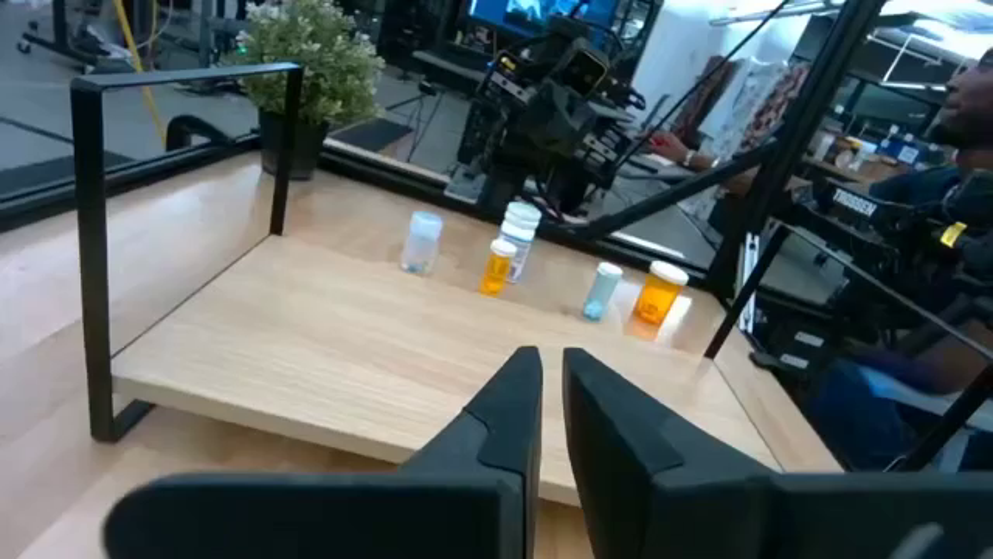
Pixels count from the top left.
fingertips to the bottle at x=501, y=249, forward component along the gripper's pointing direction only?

15.4 inches

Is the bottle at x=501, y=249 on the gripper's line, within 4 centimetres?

no

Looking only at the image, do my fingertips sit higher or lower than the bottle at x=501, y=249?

lower

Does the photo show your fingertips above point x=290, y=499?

yes

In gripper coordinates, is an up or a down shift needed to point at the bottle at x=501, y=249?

down

